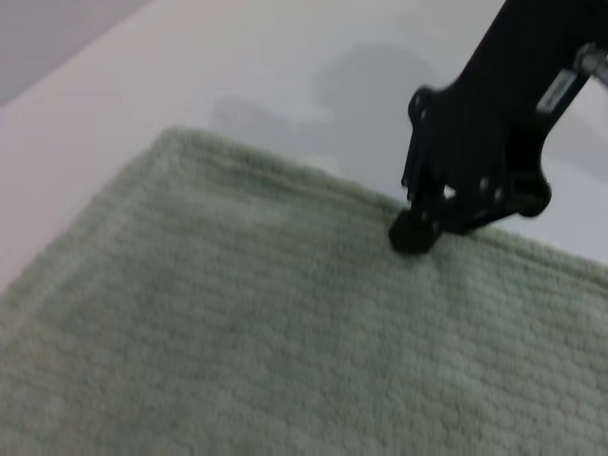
Find the depth of the spot at pixel (81, 183). Roughly is fine.
Answer:
13 inches
Any idea how far the spot at pixel (81, 183) is from the spot at pixel (304, 298)? Roughly is fine.
Answer:
6 inches
the depth at the spot at pixel (29, 196)? Roughly is fine.
Answer:
12 inches
Determine the distance from the spot at pixel (19, 39) to the spot at pixel (65, 266). Roughly is fine.
Answer:
7 inches
What distance is the spot at pixel (304, 298) from the camera at? Roughly is fine.
Answer:
11 inches
